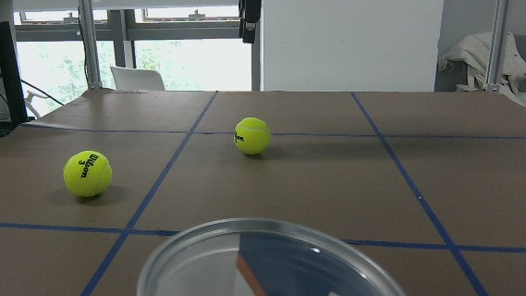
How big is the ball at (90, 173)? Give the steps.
True span: about 6.8 cm
Edge pixels: (63, 173), (111, 173)
Span in the image = 111 - 63 = 48 px
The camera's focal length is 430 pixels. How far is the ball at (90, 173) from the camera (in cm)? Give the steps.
Distance from the camera = focal length * true span / span in the image = 430 * 6.8 / 48 = 60.9 cm
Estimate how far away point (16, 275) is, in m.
0.470
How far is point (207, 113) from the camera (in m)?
1.069
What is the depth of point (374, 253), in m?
0.498
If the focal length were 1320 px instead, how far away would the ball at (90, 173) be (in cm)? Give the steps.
Distance from the camera = focal length * true span / span in the image = 1320 * 6.8 / 48 = 187.0 cm
